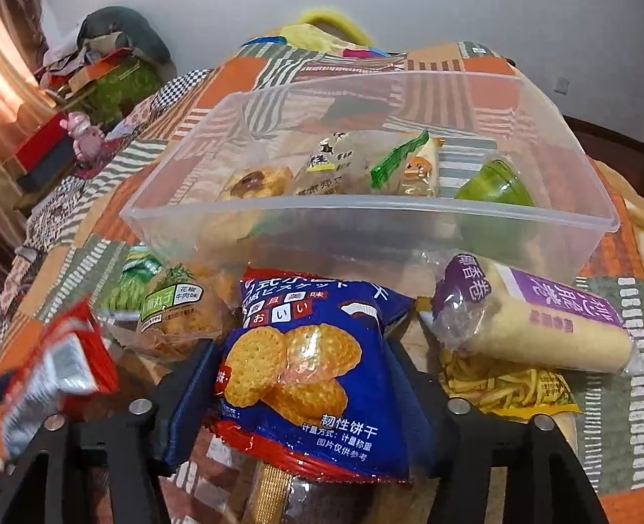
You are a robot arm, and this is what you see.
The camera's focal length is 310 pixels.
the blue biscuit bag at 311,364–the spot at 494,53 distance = 69 centimetres.
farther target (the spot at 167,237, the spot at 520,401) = The spot at 167,237.
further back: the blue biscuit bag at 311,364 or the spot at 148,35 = The spot at 148,35.
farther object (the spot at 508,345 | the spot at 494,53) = The spot at 494,53.
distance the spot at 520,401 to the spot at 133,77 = 186 centimetres.
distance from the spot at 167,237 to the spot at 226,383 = 11 centimetres.
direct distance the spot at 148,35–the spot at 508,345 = 189 centimetres.
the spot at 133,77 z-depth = 121 centimetres.
